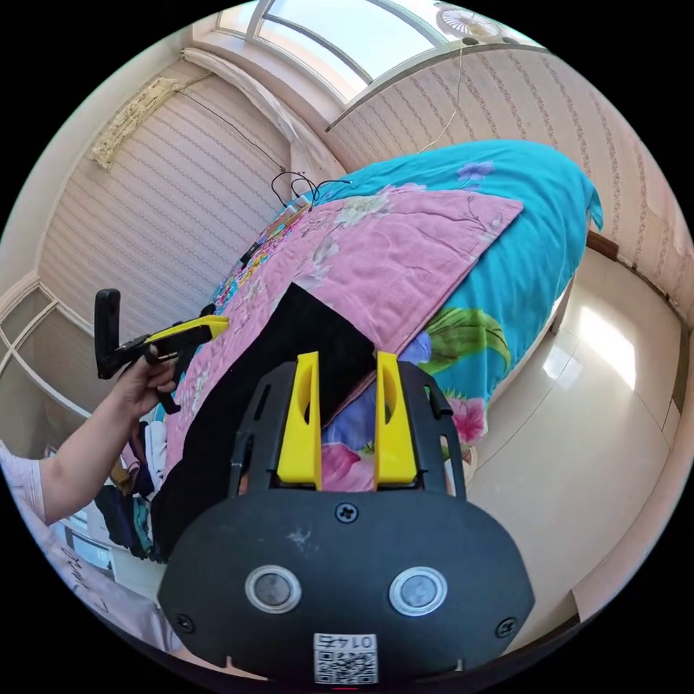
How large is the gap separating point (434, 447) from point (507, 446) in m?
0.576

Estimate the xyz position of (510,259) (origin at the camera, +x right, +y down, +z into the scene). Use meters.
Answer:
(0.143, -0.081, 0.129)

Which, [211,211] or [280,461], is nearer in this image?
[280,461]

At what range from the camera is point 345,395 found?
16.9cm

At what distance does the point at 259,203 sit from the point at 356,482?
1.850 m

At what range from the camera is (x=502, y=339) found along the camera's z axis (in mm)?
141

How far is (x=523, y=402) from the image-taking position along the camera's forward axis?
1.424 ft

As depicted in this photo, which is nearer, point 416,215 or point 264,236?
point 416,215

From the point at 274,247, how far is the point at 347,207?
48.6cm

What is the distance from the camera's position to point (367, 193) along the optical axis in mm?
373

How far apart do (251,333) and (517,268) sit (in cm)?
41.5

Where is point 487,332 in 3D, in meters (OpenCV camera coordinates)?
(0.113, -0.017, 0.137)

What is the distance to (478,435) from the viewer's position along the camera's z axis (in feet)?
0.501

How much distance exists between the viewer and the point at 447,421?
74 millimetres

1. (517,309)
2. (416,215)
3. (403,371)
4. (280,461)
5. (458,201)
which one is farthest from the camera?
(416,215)

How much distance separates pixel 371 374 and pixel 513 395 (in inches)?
22.30

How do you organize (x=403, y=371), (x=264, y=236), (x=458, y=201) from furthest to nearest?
(x=264, y=236)
(x=458, y=201)
(x=403, y=371)

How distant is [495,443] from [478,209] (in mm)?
562

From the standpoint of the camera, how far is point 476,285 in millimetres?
140

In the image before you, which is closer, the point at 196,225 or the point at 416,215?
the point at 416,215

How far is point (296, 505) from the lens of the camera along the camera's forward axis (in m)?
0.045

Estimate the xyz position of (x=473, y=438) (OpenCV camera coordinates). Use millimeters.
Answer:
(119, 78, 155)

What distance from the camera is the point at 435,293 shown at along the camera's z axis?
0.151m
